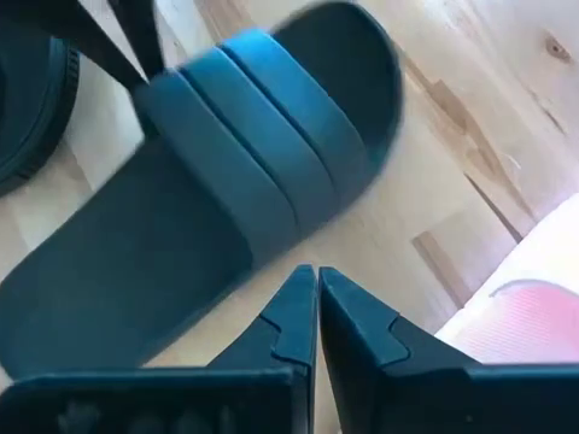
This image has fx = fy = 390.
How far back from the lens is the spot at 179,36 in m? Leave out the unit.

0.237

What's the camera's distance to the spot at 522,56 in m? Leave out the unit.

0.217

Tell me the distance between the camera and the spot at 341,187. Answer in m. Leave out the unit.

0.164

Find the depth of the black slide near 206,229. Answer in m. Leave out the unit.

0.181

Compared with the spot at 396,257, is the spot at 186,110 farther from the camera? Answer yes or no.

No

